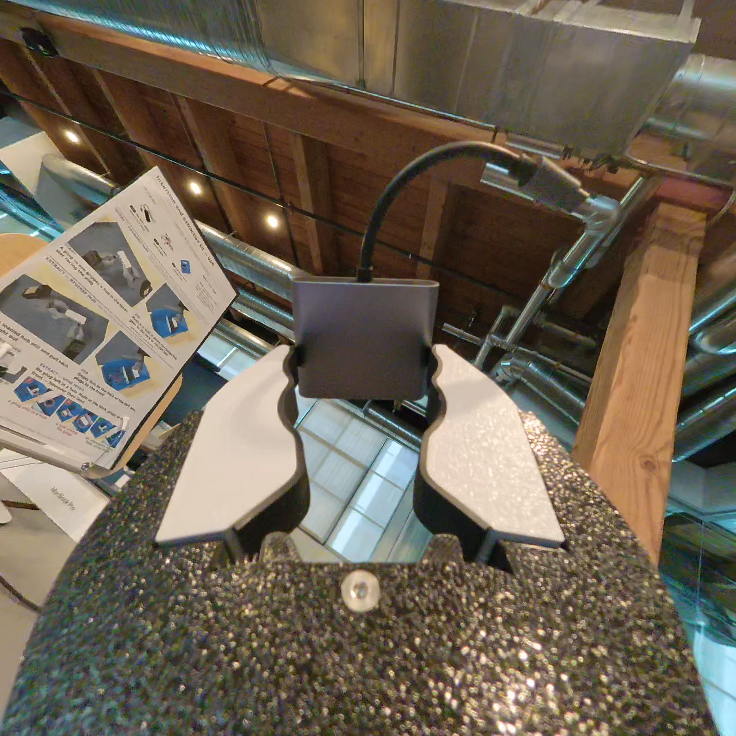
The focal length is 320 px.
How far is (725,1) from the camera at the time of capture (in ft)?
4.29

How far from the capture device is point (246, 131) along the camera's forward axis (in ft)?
10.16

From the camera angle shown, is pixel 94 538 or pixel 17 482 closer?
pixel 94 538

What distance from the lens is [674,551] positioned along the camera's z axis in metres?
3.76

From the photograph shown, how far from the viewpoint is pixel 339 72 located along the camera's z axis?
147.6cm

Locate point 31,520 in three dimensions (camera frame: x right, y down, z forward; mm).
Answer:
(-541, 245, 501)

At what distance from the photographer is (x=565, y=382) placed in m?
2.24

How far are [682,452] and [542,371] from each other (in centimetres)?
88.0

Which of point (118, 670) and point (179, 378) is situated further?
point (179, 378)

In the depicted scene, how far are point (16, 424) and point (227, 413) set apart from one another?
20.73 inches

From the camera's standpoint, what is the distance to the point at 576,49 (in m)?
1.05

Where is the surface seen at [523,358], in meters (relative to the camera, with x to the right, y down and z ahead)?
(1.147, -0.070, 2.341)

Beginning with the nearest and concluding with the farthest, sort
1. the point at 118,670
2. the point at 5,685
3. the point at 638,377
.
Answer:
the point at 118,670 → the point at 5,685 → the point at 638,377

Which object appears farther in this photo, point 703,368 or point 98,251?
point 703,368

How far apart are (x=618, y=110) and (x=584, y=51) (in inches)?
8.87

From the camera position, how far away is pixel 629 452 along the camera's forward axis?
860 millimetres

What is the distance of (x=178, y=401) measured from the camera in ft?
14.80

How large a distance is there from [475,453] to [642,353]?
4.187 feet

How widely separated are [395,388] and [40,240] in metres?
0.54

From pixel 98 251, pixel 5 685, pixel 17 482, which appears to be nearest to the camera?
pixel 5 685

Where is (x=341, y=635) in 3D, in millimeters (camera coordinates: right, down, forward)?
(-4, 37, 44)

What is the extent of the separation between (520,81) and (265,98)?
1695mm

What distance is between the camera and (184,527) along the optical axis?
0.198 feet
